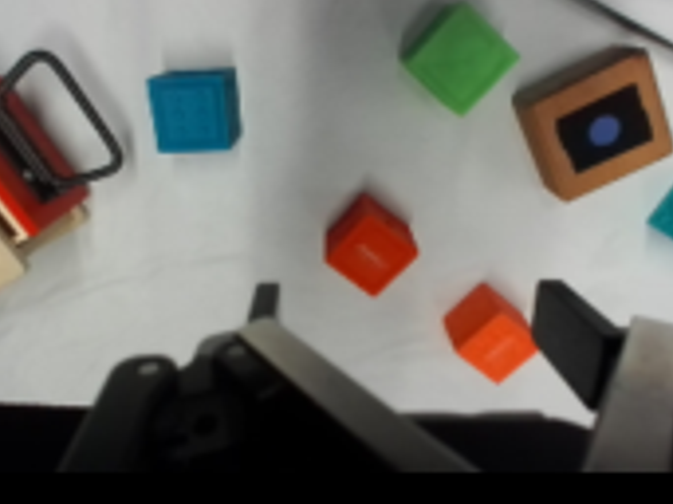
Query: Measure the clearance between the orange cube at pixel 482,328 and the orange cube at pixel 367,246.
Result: 8.2 cm
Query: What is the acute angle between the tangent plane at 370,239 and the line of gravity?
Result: 89°
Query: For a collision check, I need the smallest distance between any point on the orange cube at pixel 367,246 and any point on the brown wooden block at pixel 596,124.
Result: 11.0 cm
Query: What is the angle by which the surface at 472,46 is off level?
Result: 3°
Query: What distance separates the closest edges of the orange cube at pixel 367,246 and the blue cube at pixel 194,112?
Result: 10.5 cm
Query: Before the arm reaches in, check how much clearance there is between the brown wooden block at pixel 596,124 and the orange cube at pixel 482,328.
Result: 9.9 cm
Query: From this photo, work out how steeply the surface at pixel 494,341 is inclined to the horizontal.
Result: 4°
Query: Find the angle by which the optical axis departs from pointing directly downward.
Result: 24°
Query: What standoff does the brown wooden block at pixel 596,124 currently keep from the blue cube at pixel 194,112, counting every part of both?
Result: 21.3 cm
